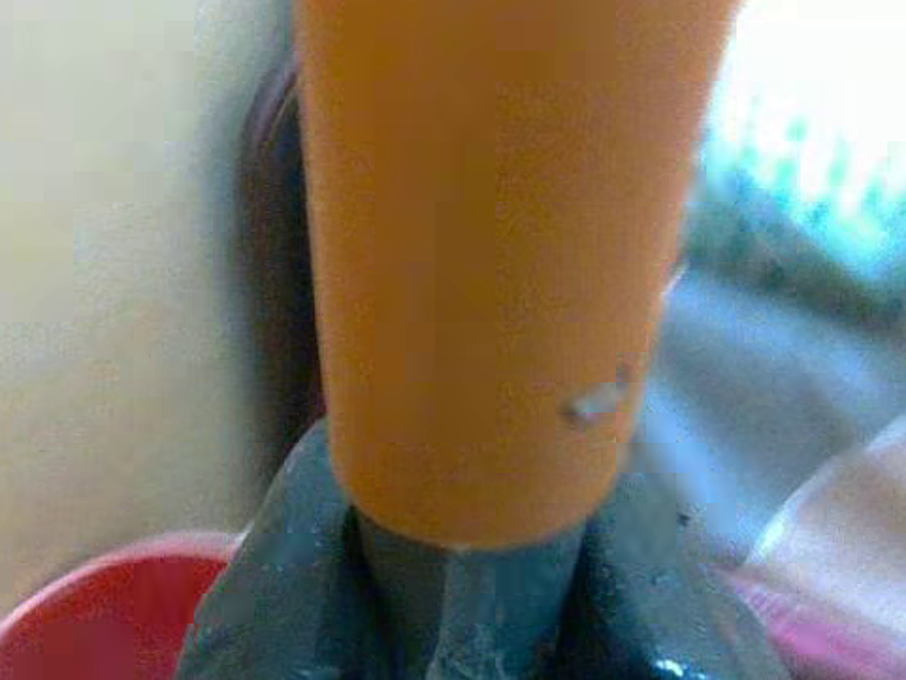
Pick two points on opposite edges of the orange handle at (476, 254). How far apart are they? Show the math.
Real span ≈ 2.8 cm
Edges: (313, 254), (675, 254)
Apparent span = 675 - 313 = 362 px
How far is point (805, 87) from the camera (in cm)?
54.0
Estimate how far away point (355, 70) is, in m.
0.050
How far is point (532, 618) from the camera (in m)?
0.068
